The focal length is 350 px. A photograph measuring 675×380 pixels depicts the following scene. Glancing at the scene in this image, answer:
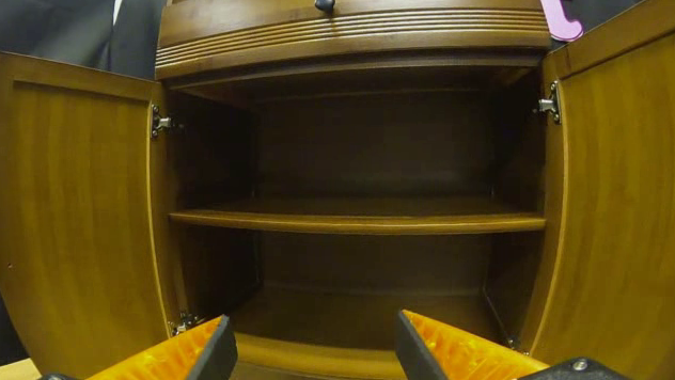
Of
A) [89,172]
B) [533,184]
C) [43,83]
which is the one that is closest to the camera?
[43,83]

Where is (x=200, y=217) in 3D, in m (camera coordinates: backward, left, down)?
(-0.510, 0.216, 0.052)

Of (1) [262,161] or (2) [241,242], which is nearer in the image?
(2) [241,242]

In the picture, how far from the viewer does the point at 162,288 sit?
0.506 metres

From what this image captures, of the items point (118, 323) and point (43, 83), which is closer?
point (43, 83)

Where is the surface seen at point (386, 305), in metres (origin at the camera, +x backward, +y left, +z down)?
(-0.789, -0.123, 0.322)

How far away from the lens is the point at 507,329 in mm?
503

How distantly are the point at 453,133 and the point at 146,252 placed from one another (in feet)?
2.370

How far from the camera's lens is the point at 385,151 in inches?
33.00

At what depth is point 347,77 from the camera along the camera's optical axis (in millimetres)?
495

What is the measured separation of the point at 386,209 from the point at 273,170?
42.6 cm

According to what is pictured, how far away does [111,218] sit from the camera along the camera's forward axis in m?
0.411

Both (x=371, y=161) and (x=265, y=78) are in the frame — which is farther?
(x=371, y=161)

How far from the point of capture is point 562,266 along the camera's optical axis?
0.336 m

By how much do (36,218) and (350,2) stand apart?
0.522m

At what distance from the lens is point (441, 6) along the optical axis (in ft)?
1.232

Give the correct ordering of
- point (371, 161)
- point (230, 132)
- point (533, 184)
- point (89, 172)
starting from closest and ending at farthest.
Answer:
1. point (89, 172)
2. point (533, 184)
3. point (230, 132)
4. point (371, 161)

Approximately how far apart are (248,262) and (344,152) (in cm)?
40.3

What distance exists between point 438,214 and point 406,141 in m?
0.360

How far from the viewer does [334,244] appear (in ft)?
2.894

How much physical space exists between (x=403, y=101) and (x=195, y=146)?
0.508 m

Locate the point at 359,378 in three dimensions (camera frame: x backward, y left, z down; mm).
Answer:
(-494, -46, 361)

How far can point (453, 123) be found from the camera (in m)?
0.793
